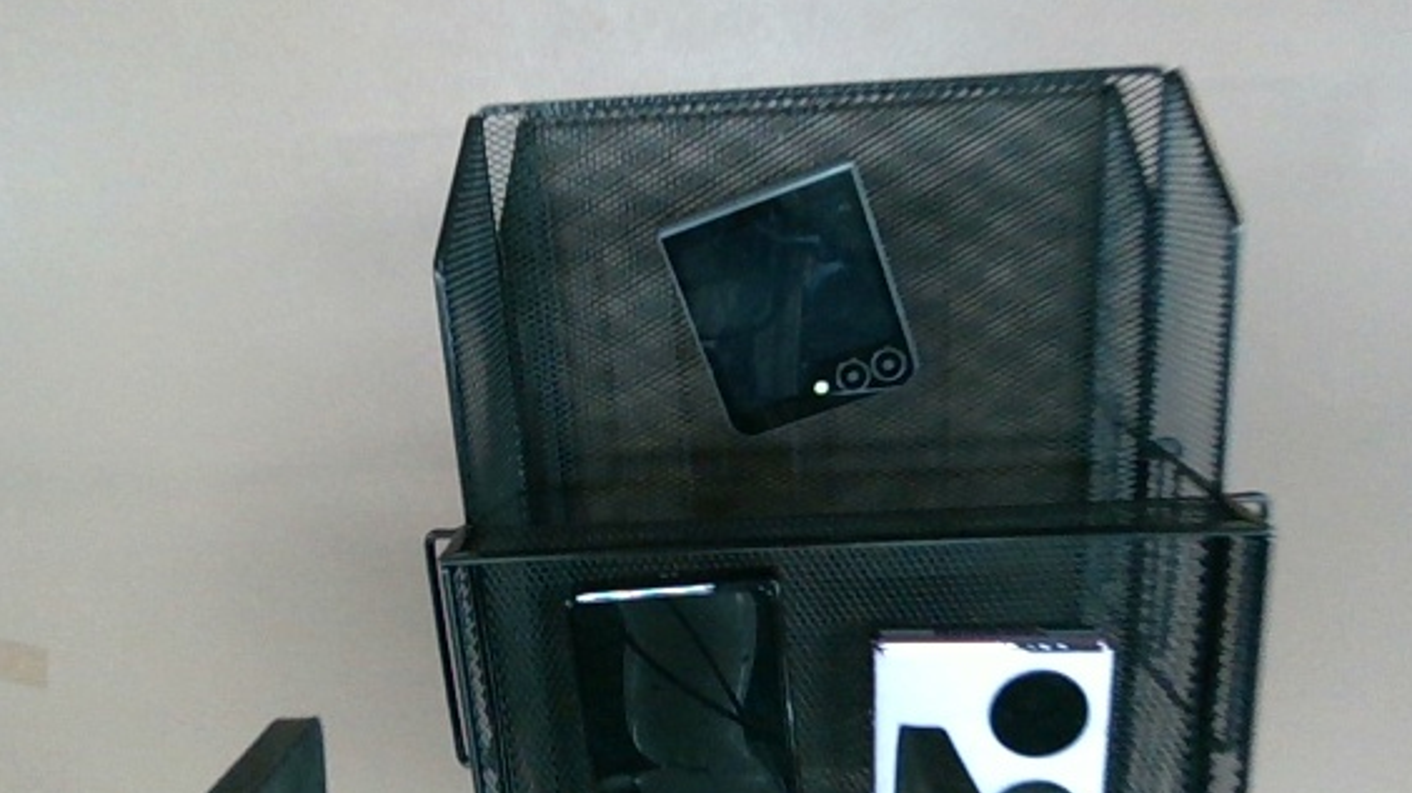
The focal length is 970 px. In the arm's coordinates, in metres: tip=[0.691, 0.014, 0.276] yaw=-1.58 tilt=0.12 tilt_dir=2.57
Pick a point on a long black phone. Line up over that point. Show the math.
Long black phone: pixel (682, 776)
Spot straight below the gripper: (693, 388)
Error right in the image ≈ 0.001 m
Error up in the image ≈ -0.105 m
Image right, in the arm's axes = (cos(yaw), sin(yaw)) = (cos(-1.58), sin(-1.58)) = (-0.009, -1.000)
Image up, in the arm's axes = (-sin(yaw), cos(yaw)) = (1.000, -0.009)
Move = error right × image right + error up × image up = 0.001 × (-0.009, -1.000) + (-0.105) × (1.000, -0.009) = (-0.105, 0.000) m
Target = tip + move = (0.691, 0.014) + (-0.105, 0.000) = (0.586, 0.014) m
Distance to move = √((-0.105)² + 0.000²) = 0.105 m
Lined up to begin with (within 0.02 m)? 0.105 ≥ 0.02, so no
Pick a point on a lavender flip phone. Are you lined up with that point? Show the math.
Lavender flip phone: pixel (995, 734)
Spot straight below the gripper: (693, 388)
Error right in the image ≈ 0.103 m
Error up in the image ≈ -0.082 m
Image right, in the arm's axes = (cos(yaw), sin(yaw)) = (cos(-1.58), sin(-1.58)) = (-0.009, -1.000)
Image up, in the arm's axes = (-sin(yaw), cos(yaw)) = (1.000, -0.009)
Move = error right × image right + error up × image up = 0.103 × (-0.009, -1.000) + (-0.082) × (1.000, -0.009) = (-0.083, -0.102) m
Target = tip + move = (0.691, 0.014) + (-0.083, -0.102) = (0.608, -0.088) m
Distance to move = √((-0.083)² + (-0.102)²) = 0.132 m
Lined up (within 0.02 m)? 0.132 ≥ 0.02, so no
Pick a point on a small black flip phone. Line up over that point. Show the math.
Small black flip phone: pixel (787, 296)
Spot straight below the gripper: (693, 388)
Error right in the image ≈ 0.038 m
Error up in the image ≈ 0.051 m
Image right, in the arm's axes = (cos(yaw), sin(yaw)) = (cos(-1.58), sin(-1.58)) = (-0.009, -1.000)
Image up, in the arm's axes = (-sin(yaw), cos(yaw)) = (1.000, -0.009)
Move = error right × image right + error up × image up = 0.038 × (-0.009, -1.000) + 0.051 × (1.000, -0.009) = (0.051, -0.038) m
Target = tip + move = (0.691, 0.014) + (0.051, -0.038) = (0.742, -0.024) m
Distance to move = √(0.051² + (-0.038)²) = 0.064 m
Lined up to begin with (within 0.02 m)? 0.064 ≥ 0.02, so no
